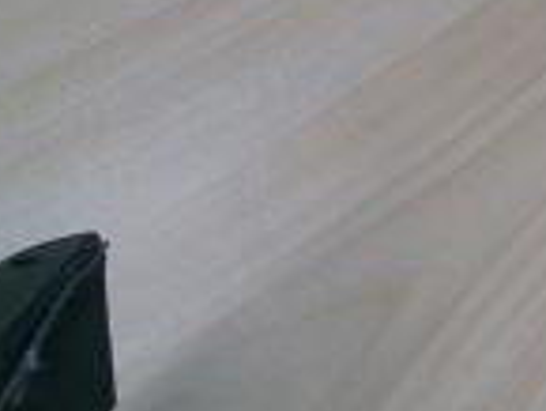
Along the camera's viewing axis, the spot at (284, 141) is 16.6 centimetres out.
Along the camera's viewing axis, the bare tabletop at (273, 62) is 17.4 centimetres out.
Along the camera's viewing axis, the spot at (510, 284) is 16.2 centimetres out.
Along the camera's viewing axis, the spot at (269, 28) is 17.9 centimetres out.
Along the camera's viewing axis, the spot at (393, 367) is 14.8 centimetres out.
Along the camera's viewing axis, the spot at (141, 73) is 16.5 centimetres out.
